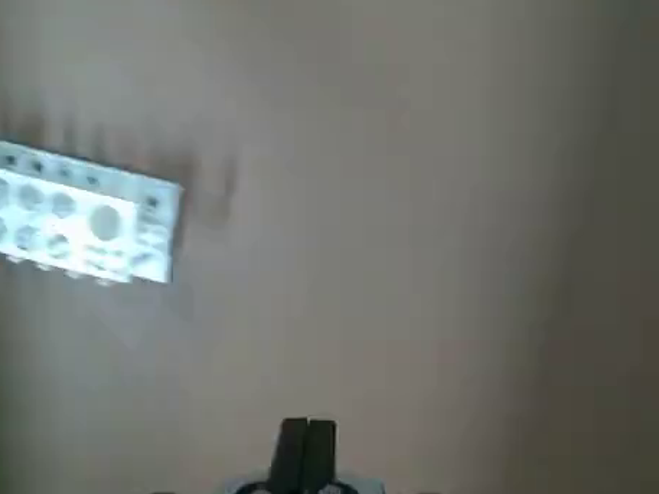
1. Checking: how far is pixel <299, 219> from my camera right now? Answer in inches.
20.5in
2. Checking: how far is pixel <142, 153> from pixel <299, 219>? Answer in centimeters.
16.0cm
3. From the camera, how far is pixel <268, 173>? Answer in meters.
0.514m
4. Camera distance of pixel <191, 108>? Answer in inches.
20.0in
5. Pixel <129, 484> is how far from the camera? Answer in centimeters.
62.2cm
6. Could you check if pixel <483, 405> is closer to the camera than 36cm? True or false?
false
